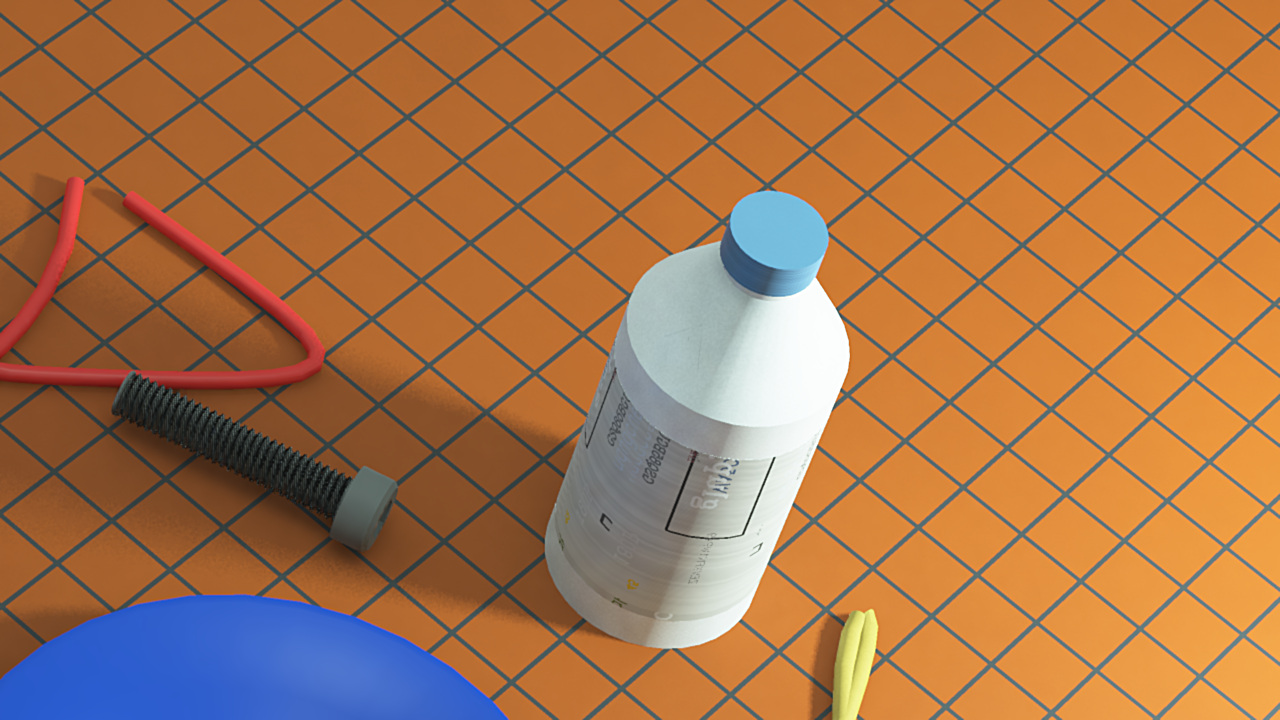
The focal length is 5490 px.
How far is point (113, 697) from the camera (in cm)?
165.1
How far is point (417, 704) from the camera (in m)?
1.671
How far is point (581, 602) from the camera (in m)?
1.723
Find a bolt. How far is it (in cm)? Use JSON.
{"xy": [262, 460], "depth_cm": 171.4}
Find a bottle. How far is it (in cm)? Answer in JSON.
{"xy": [700, 431], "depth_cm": 164.3}
